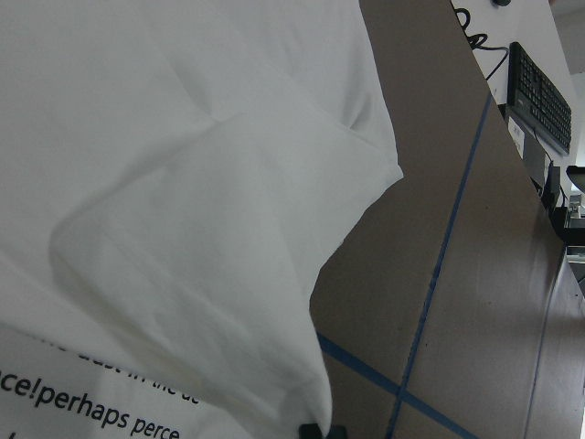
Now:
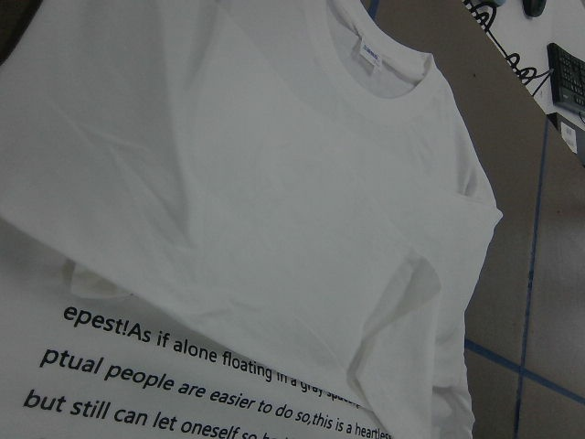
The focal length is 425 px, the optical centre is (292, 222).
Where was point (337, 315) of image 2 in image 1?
[23, 227]
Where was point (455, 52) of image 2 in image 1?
out of view
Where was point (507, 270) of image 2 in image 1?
[402, 254]
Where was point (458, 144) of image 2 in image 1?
[354, 58]
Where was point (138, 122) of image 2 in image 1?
out of view
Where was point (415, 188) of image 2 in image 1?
[262, 84]
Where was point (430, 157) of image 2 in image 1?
[302, 55]
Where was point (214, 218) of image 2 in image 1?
out of view
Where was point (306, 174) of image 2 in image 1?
out of view
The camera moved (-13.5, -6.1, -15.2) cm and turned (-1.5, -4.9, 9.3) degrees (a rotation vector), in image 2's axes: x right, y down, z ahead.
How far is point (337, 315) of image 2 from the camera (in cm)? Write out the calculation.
Same point in image 1: (23, 227)
Lens distortion: small
With the camera's turn undone = (23, 227) rotated by (1.5, 4.9, -9.3) degrees = (75, 254)
Shift in x = 75 - 337 = -262 px
Pixels from centre = 75 - 292 = -217 px
Depth = (focal length × move right - pixels from centre × move ahead) / shift = (425 × (-13.5) - (-217) × (-15.2)) / (-262) = (-5737.5 - 3298.4) / (-262) = -9035.9 / (-262) = 34.5 cm
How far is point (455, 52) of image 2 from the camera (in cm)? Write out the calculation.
Same point in image 1: out of view, so can't triangulate
Estimated depth ≈ 51.3 cm
